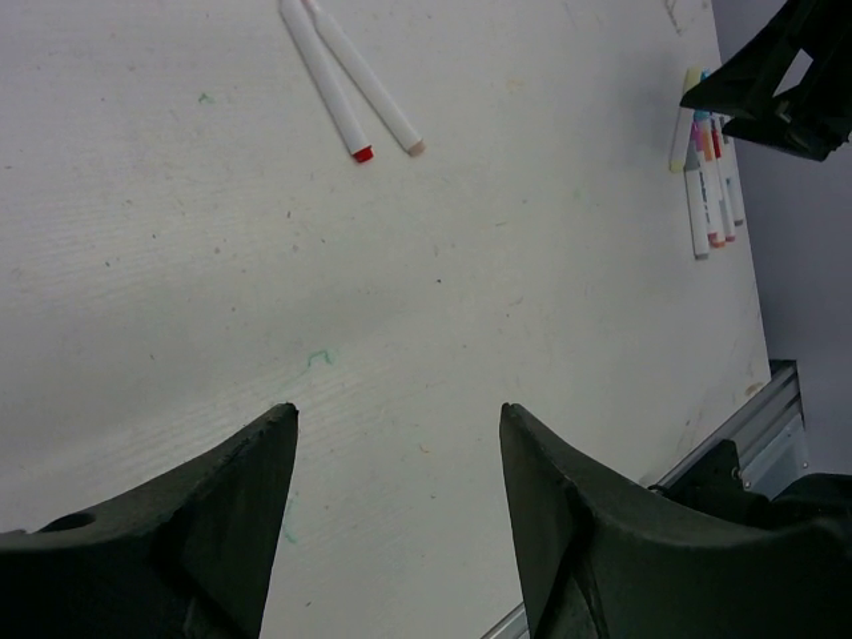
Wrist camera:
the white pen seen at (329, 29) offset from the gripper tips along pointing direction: 9 inches
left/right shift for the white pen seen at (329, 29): 2 inches left
